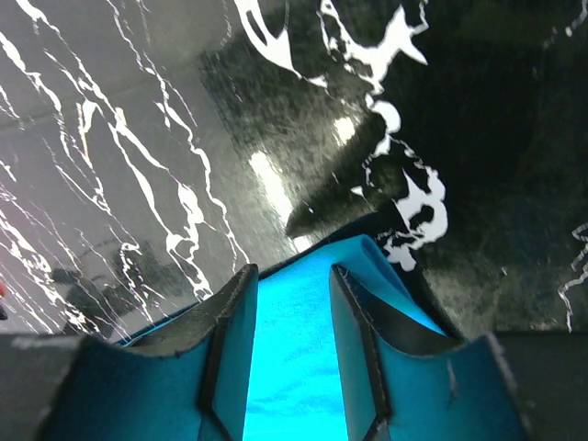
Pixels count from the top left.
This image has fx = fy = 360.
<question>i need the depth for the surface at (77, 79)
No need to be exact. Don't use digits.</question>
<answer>sixteen centimetres</answer>
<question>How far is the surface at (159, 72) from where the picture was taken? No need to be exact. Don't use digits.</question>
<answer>fourteen centimetres</answer>
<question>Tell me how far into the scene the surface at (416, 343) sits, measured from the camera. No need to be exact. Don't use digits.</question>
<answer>seven centimetres</answer>
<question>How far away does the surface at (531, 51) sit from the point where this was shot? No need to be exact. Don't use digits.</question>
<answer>eight centimetres</answer>
